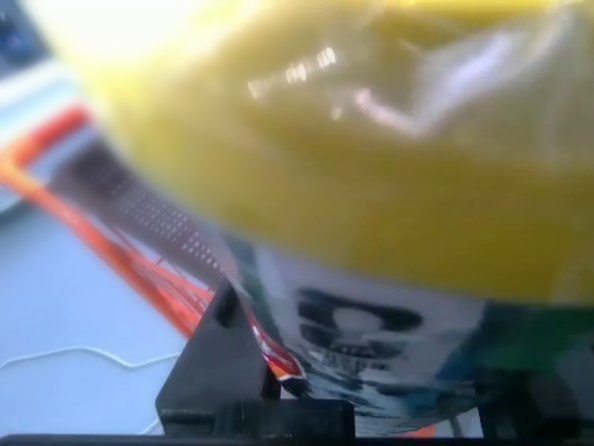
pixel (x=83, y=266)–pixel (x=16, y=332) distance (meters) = 0.28
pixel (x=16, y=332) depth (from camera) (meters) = 1.44
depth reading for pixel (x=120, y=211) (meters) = 0.58
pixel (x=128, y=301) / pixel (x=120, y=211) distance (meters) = 0.98
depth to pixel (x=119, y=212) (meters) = 0.57
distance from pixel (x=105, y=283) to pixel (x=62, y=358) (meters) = 0.27
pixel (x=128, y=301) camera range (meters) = 1.45
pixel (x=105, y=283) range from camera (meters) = 1.51
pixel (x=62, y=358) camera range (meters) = 1.38
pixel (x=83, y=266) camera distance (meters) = 1.56
